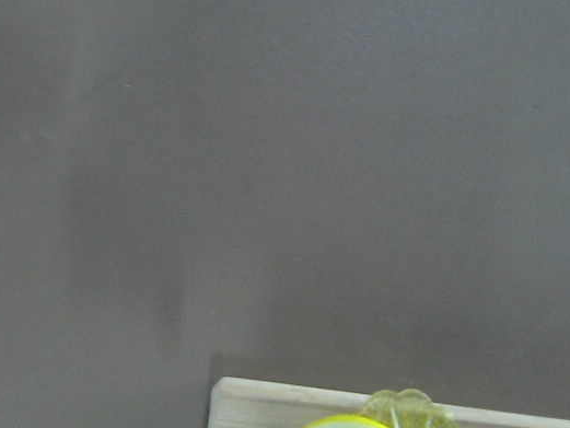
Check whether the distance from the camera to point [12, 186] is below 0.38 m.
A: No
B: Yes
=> B
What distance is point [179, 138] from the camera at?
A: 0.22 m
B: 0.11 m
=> A
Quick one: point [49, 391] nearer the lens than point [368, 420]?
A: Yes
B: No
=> B
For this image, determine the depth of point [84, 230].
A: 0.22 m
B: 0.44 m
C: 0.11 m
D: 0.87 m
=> A
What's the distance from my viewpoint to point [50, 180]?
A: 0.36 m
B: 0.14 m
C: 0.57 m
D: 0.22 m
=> D
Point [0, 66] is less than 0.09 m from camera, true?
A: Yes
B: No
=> B
